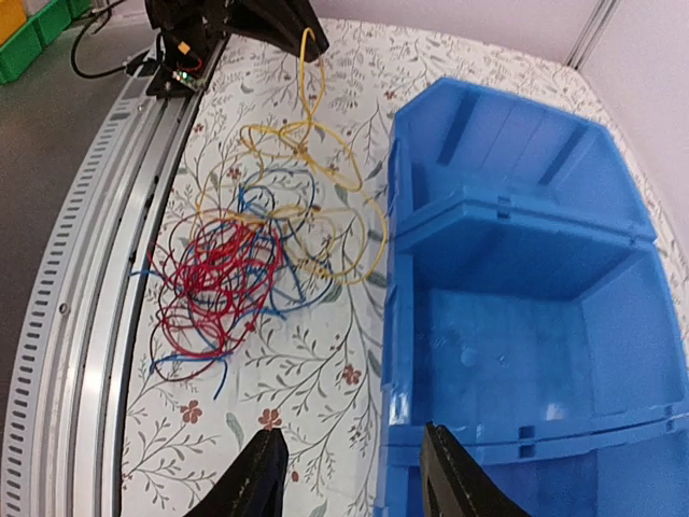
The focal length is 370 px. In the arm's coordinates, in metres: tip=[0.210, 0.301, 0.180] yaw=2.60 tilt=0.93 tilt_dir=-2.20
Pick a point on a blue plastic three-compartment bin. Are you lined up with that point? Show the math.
Blue plastic three-compartment bin: pixel (532, 339)
Spot straight below the gripper: (323, 439)
Gap right in the image ~ 0.195 m
Gap up in the image ~ 0.075 m
Image right, in the arm's axes = (cos(yaw), sin(yaw)) = (cos(2.60), sin(2.60)) = (-0.857, 0.516)
Image up, in the arm's axes = (-sin(yaw), cos(yaw)) = (-0.516, -0.857)
Move = gap right * image right + gap up * image up = 0.195 * (-0.857, 0.516) + 0.075 * (-0.516, -0.857) = (-0.206, 0.036) m
Target = tip + move = (0.210, 0.301) + (-0.206, 0.036) = (0.004, 0.337) m
Length of the move = sqrt((-0.206)**2 + 0.036**2) = 0.209 m
Lined up (within 0.02 m)? 0.209 >= 0.02, so no
